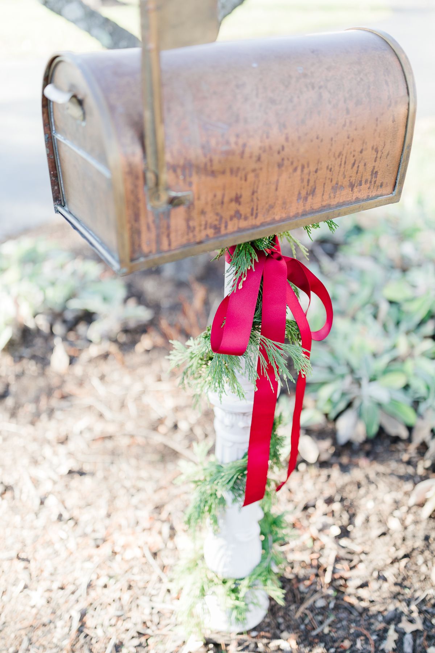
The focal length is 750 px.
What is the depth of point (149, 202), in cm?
91.9
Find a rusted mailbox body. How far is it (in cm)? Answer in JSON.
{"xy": [228, 142], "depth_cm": 94.6}
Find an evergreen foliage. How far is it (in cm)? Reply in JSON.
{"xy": [234, 472], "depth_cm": 136.5}
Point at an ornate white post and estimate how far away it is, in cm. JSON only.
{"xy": [235, 520], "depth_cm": 142.3}
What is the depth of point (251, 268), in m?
1.16
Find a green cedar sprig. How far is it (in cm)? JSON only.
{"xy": [229, 365], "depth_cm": 119.9}
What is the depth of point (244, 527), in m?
1.43
